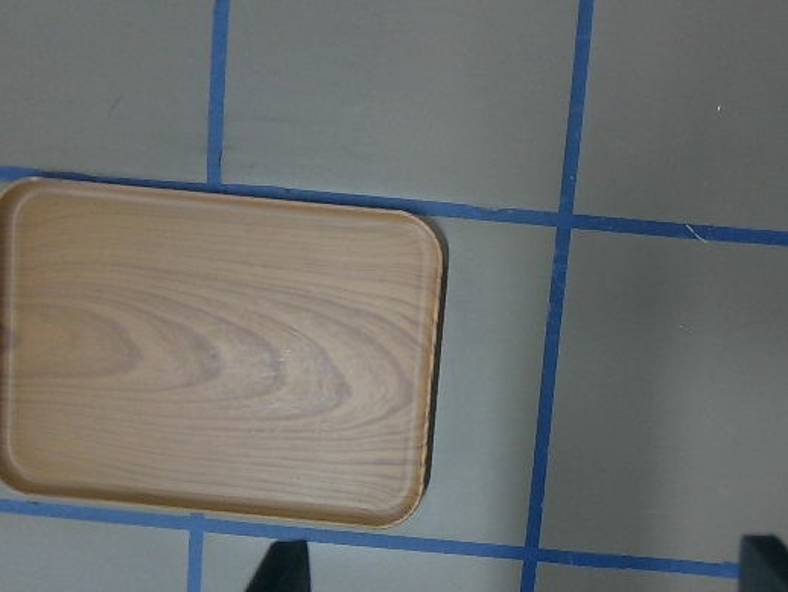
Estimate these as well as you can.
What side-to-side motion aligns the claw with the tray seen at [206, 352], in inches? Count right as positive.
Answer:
-7.8
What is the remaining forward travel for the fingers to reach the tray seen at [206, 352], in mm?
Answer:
336
